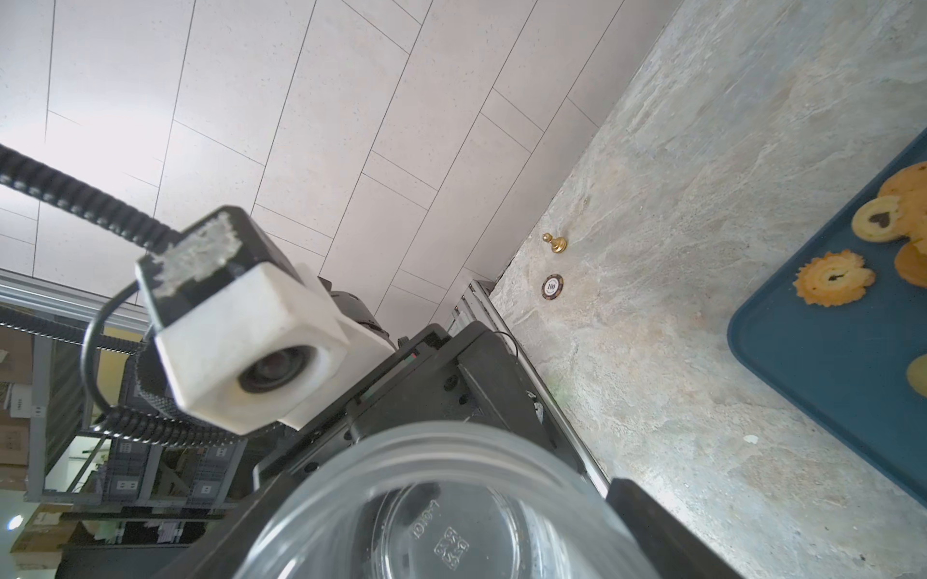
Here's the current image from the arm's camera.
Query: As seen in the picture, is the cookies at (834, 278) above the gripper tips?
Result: Yes.
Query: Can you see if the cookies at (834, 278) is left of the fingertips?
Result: No.
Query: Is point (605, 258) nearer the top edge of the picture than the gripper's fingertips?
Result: Yes.
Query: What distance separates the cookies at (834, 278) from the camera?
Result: 25.5 cm.
